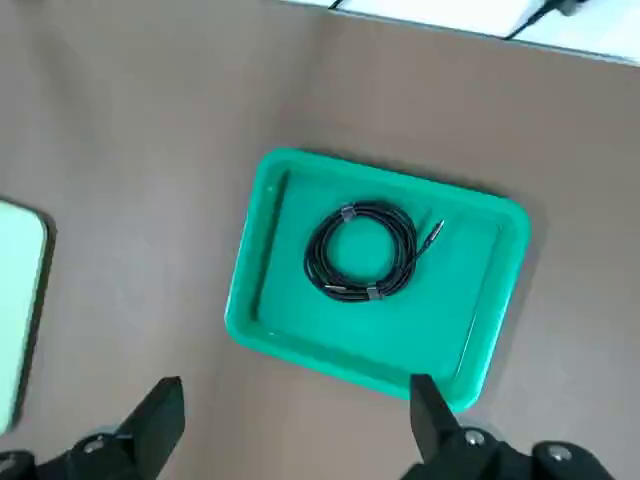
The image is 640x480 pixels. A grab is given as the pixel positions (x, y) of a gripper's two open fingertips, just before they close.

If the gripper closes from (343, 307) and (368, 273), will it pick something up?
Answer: Yes

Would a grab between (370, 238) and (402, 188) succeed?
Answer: No

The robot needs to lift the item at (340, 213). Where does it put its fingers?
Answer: [[377, 252], [425, 284]]

